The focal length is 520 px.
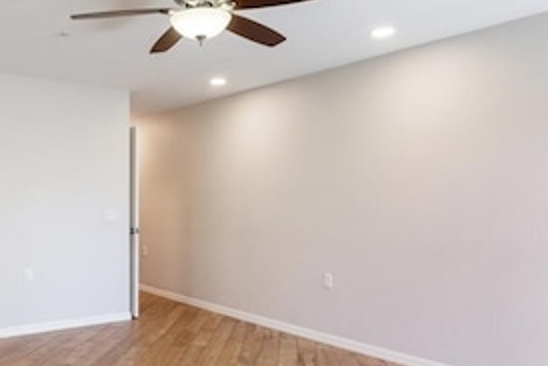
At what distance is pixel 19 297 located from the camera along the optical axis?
15.3 feet

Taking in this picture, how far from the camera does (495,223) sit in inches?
162

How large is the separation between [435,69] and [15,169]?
12.4 ft

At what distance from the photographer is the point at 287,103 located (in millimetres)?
5538

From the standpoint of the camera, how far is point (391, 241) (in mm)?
4690

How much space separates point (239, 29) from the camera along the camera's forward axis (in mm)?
3067

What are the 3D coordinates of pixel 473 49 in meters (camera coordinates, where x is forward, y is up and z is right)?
(4.29, 0.98, 1.40)

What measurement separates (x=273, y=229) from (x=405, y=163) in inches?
63.0

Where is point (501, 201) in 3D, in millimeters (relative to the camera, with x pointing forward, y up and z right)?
(4106, -142, 1549)

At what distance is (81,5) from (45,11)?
0.26 meters

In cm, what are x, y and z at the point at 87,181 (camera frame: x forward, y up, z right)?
(523, 2, -200)

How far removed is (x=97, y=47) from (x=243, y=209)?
262cm

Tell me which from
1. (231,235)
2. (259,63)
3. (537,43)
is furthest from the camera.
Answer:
(231,235)

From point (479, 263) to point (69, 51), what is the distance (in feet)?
11.6

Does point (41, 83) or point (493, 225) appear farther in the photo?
point (41, 83)

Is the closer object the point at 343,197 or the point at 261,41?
the point at 261,41

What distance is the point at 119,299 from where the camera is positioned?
5486 millimetres

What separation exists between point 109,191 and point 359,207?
101 inches

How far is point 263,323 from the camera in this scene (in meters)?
5.65

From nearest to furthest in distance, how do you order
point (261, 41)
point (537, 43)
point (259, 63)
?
point (261, 41) < point (537, 43) < point (259, 63)

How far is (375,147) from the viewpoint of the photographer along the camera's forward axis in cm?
483

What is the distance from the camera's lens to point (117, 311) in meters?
5.46
